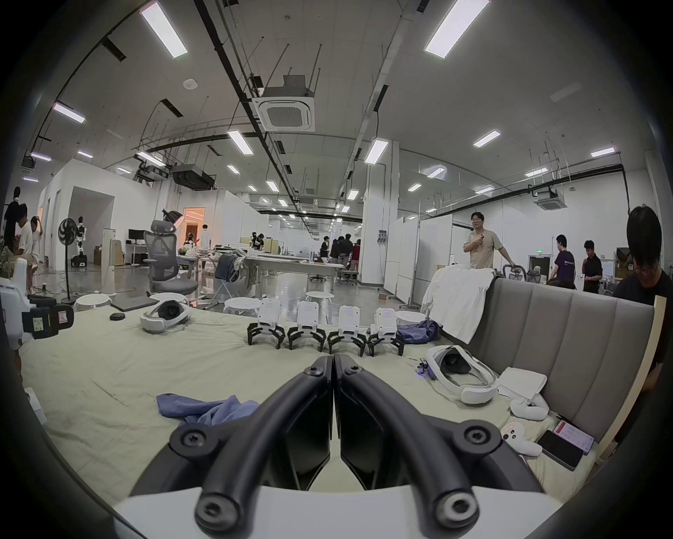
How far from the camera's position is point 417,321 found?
4.504ft

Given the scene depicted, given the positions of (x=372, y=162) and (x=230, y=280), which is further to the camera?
(x=372, y=162)

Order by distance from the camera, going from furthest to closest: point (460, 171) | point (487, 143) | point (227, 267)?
point (460, 171) → point (487, 143) → point (227, 267)

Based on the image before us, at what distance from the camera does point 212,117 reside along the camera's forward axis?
13.027 feet

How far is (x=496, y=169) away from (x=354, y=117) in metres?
5.798

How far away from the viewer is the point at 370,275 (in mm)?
6159

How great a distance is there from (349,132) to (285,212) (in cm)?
389.9

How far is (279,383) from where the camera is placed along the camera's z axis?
0.505 m

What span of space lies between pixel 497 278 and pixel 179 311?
4.620ft

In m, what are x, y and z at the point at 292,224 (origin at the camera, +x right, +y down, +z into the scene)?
(-1.807, -1.829, 7.762)

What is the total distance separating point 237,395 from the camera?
0.413 m

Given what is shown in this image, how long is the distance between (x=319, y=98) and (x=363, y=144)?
2.440 metres

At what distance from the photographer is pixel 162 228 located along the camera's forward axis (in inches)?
71.16

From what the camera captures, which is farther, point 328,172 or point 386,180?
point 328,172

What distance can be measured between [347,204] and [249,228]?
406.0 centimetres

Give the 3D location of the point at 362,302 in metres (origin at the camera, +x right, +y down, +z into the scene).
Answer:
(0.545, 0.688, 4.113)

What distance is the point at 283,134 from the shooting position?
18.808 ft

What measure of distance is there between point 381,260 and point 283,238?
3.972 m

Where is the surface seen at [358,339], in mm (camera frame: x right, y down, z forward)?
(88, 285, 785)

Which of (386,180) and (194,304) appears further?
(386,180)

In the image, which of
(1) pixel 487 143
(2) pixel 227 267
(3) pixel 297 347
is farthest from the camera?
(1) pixel 487 143

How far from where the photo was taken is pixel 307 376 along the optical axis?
79 mm

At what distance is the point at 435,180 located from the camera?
6.811m
